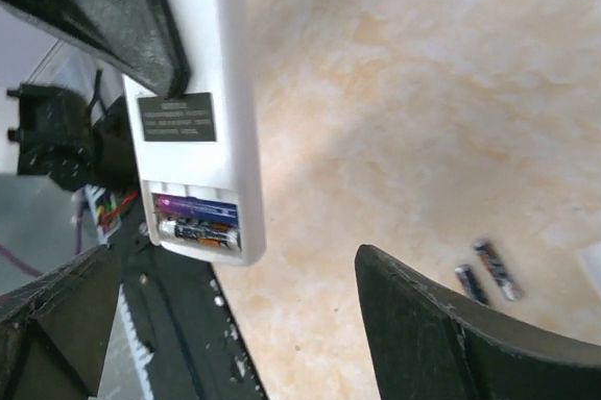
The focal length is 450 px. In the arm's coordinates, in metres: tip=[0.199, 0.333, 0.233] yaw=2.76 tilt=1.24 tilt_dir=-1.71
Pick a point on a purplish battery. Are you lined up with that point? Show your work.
Purplish battery: pixel (195, 209)
Where the gripper would land if lowered straight down: (414, 295)
Gap right in the picture ≈ -0.023 m
Gap up in the picture ≈ 0.020 m
Picture right, in the arm's axes = (cos(yaw), sin(yaw)) = (cos(2.76), sin(2.76)) = (-0.928, 0.372)
Picture up, in the arm's axes = (-sin(yaw), cos(yaw)) = (-0.372, -0.928)
Move = gap right * picture right + gap up * picture up = -0.023 * (-0.928, 0.372) + 0.020 * (-0.372, -0.928) = (0.014, -0.027) m
Goal = tip + move = (0.199, 0.333) + (0.014, -0.027) = (0.213, 0.306) m
Length of the move = sqrt(0.014^2 + (-0.027)^2) = 0.030 m
Lined up (within 0.02 m)? 0.030 >= 0.02, so no
